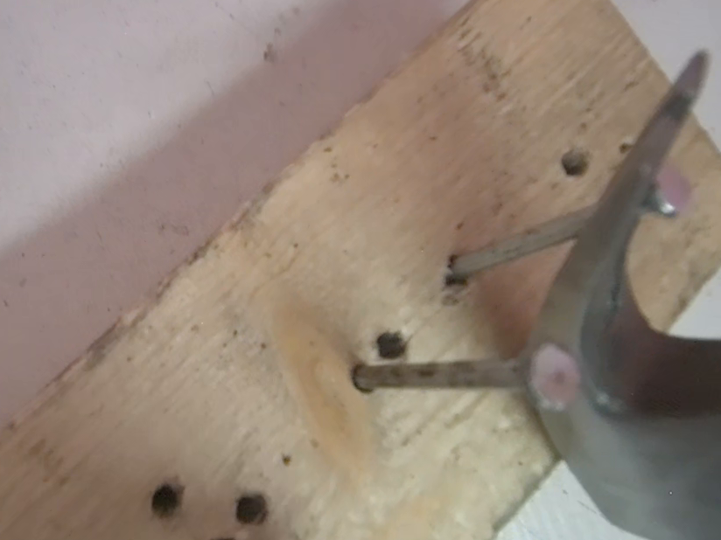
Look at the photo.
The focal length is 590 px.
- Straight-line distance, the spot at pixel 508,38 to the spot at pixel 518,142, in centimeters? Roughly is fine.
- Around 2 cm.
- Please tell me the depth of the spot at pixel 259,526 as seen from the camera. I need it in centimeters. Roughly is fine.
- Around 10 cm.
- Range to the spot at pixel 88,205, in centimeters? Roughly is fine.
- Around 13 cm.
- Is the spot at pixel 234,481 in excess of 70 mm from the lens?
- Yes.
